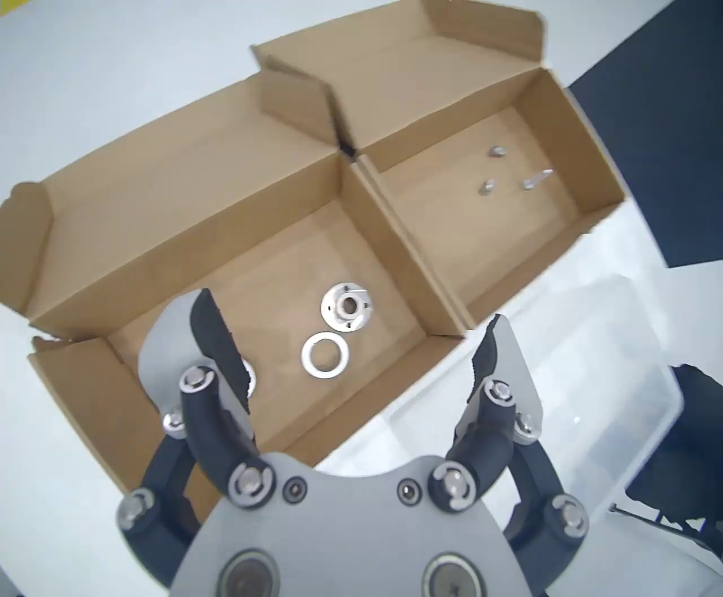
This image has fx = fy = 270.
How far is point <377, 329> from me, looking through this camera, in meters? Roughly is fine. 0.32 m
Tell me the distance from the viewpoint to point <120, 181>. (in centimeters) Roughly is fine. 33 cm
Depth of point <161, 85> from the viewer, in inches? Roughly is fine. 17 in
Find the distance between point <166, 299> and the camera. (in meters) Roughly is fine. 0.28 m
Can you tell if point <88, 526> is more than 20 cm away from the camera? yes
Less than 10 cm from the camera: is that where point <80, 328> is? no
